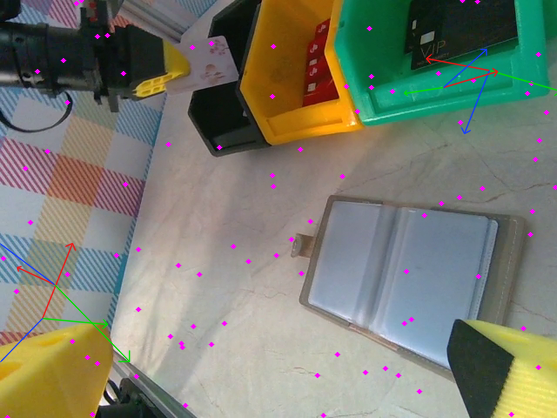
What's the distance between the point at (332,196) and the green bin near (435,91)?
About 12.5 centimeters

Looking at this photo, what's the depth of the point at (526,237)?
About 19.9 centimeters

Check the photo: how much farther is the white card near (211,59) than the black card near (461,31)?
About 12.8 centimeters

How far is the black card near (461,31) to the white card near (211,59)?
About 24.9 centimeters

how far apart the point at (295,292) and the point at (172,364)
About 24.5 centimeters

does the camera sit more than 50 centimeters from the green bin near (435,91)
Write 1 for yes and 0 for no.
0

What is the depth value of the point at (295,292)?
About 32.7 centimeters

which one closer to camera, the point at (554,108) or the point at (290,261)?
The point at (554,108)

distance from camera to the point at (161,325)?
About 51.4 centimeters

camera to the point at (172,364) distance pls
About 46.1 centimeters

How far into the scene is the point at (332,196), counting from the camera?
About 31.9 centimeters

